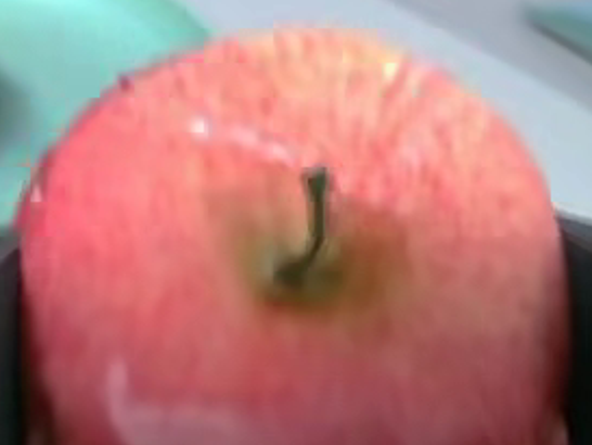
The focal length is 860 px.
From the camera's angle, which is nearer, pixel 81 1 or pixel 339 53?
pixel 339 53

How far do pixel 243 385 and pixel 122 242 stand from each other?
0.059ft

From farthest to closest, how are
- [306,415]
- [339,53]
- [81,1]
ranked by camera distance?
[81,1] → [339,53] → [306,415]

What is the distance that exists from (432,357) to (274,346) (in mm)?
14

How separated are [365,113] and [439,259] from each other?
0.018m

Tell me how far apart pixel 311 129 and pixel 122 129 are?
1.9 centimetres

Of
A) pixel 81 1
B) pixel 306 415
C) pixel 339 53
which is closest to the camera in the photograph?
pixel 306 415

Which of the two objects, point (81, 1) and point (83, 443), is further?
point (81, 1)

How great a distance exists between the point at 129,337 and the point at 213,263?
0.010m

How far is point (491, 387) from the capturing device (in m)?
0.080

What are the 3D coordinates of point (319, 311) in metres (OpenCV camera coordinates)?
(0.002, 0.008, 0.078)

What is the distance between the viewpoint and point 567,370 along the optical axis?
88mm

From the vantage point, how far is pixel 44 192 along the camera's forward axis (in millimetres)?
87

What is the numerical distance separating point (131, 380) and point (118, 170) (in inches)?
0.85

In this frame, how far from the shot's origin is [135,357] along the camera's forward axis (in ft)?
0.247

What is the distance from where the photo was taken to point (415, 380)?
3.05 inches

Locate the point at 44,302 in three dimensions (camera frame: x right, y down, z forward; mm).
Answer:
(-24, 8, 80)

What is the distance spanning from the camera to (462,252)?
83 mm

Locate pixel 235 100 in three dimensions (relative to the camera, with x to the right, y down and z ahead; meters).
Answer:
(-0.007, -0.013, 0.090)

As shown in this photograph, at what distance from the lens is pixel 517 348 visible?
0.083 m

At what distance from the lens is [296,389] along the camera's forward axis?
2.94 inches

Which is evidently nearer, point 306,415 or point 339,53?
point 306,415

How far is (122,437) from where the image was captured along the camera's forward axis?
0.075 metres
